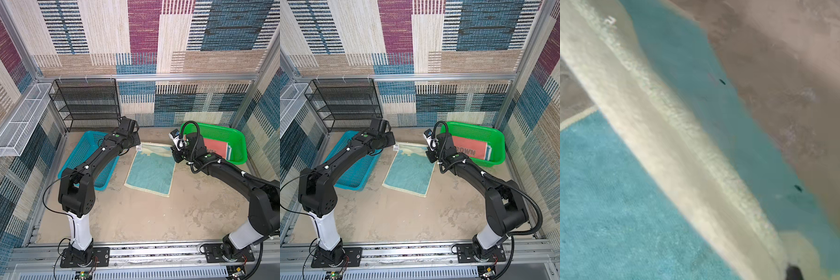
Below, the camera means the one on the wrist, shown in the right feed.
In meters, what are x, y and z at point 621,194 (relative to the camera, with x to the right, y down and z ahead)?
(-0.061, 0.041, 0.297)

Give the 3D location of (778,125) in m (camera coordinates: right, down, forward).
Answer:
(0.078, -0.014, 0.302)

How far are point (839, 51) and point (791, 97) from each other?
0.082m

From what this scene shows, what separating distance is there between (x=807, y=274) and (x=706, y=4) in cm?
33.1

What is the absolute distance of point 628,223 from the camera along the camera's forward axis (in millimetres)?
287

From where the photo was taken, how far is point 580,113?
333 millimetres

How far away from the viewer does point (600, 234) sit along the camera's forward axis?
0.287 meters

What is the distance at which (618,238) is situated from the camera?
0.283m

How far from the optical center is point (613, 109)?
0.096 metres

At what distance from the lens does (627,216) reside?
289 millimetres

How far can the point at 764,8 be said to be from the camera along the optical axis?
1.188 ft

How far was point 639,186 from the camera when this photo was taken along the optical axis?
0.298 m

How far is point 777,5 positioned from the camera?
0.362 m

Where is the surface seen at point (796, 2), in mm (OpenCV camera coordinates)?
(117, -158, 361)
